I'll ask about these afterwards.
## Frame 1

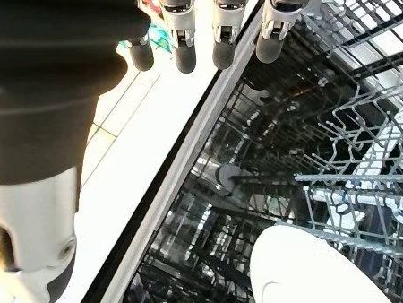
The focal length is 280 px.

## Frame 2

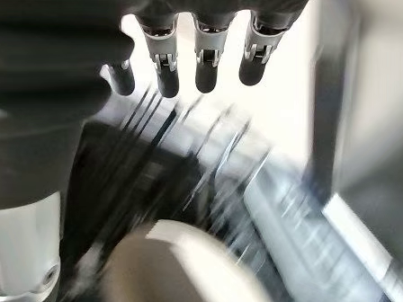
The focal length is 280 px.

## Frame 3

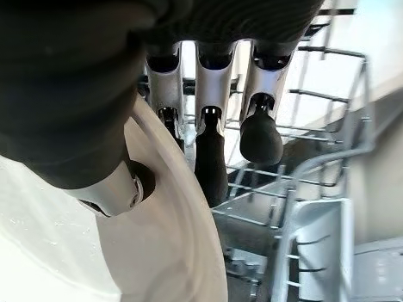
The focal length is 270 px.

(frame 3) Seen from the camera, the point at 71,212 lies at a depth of 17.8 centimetres.
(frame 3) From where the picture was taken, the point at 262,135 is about 15.4 centimetres away.
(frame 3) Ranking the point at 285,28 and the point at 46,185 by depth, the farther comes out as the point at 46,185.
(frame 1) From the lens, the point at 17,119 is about 6.6 centimetres away.
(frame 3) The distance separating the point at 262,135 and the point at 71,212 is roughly 13.4 centimetres.
